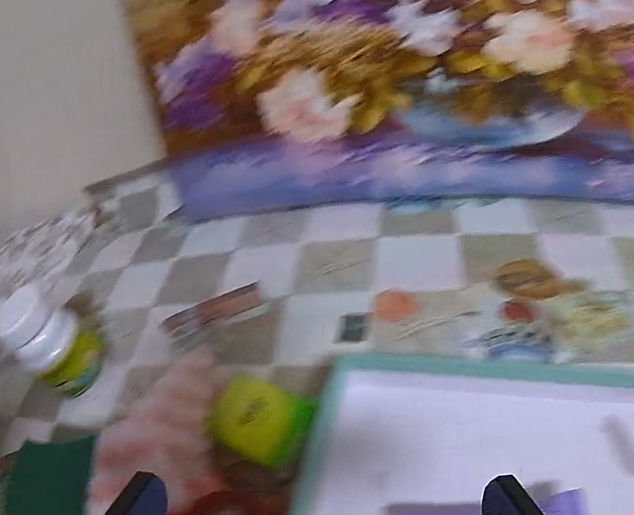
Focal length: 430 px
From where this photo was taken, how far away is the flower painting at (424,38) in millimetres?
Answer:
317
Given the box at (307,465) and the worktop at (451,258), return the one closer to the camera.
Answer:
box
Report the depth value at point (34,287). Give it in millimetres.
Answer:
268
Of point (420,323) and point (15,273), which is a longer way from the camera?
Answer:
point (15,273)
